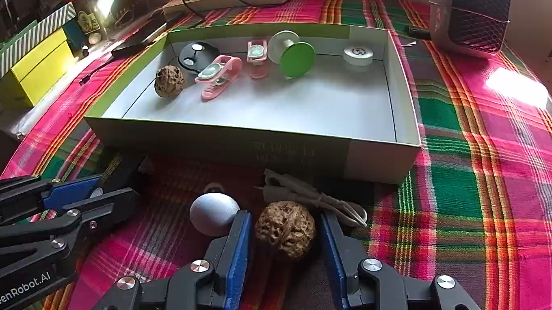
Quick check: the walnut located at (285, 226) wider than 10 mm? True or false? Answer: True.
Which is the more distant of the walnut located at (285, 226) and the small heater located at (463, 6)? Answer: The small heater.
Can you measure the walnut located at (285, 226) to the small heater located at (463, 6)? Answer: 296 mm.
